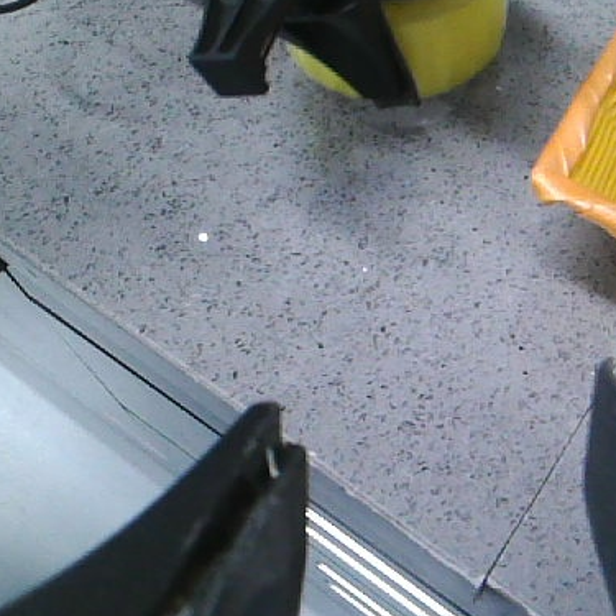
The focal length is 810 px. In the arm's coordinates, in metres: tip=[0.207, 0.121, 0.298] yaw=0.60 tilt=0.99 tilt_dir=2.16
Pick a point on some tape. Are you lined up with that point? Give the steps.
Tape: pixel (450, 23)
Where the gripper would land if lowered straight down: below the image
Error right in the image ≈ 0.009 m
Error up in the image ≈ 0.230 m
Image right, in the arm's axes = (cos(yaw), sin(yaw)) = (cos(0.60), sin(0.60)) = (0.825, 0.565)
Image up, in the arm's axes = (-sin(yaw), cos(yaw)) = (-0.565, 0.825)
Move = error right × image right + error up × image up = 0.009 × (0.825, 0.565) + 0.230 × (-0.565, 0.825) = (-0.123, 0.195) m
Target = tip + move = (0.207, 0.121) + (-0.123, 0.195) = (0.084, 0.316) m
Length of the move = √((-0.123)² + 0.195²) = 0.231 m
Lined up (within 0.02 m)? 0.231 ≥ 0.02, so no
